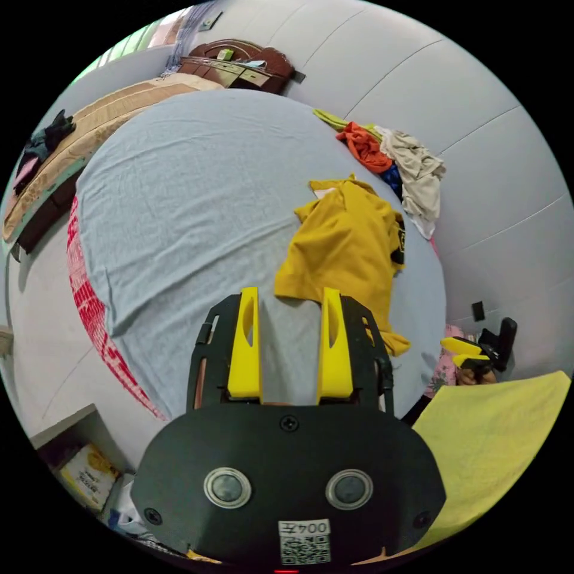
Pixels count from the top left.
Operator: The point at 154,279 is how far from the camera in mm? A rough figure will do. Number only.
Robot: 147
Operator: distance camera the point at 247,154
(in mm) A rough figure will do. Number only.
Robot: 256
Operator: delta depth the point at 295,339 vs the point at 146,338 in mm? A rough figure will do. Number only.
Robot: 75
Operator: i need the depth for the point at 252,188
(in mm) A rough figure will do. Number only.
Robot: 237
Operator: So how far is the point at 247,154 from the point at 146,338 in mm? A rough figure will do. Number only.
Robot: 341
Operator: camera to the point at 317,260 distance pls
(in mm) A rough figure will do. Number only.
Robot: 228
